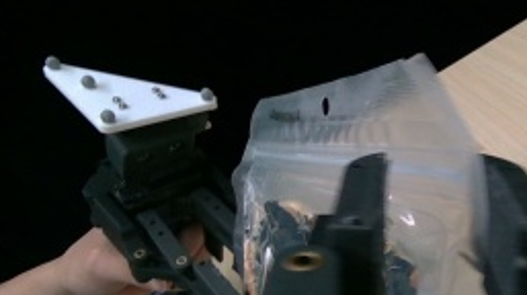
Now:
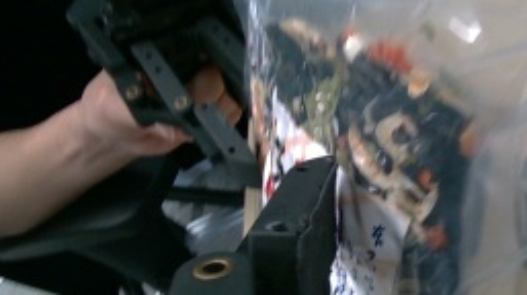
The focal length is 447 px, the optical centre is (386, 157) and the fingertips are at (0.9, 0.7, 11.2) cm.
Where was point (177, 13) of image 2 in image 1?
[176, 187]
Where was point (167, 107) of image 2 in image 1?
[168, 265]
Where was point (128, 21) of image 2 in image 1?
[138, 195]
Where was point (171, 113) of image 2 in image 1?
[171, 270]
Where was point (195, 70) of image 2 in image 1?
[180, 229]
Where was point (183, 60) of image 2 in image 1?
[174, 222]
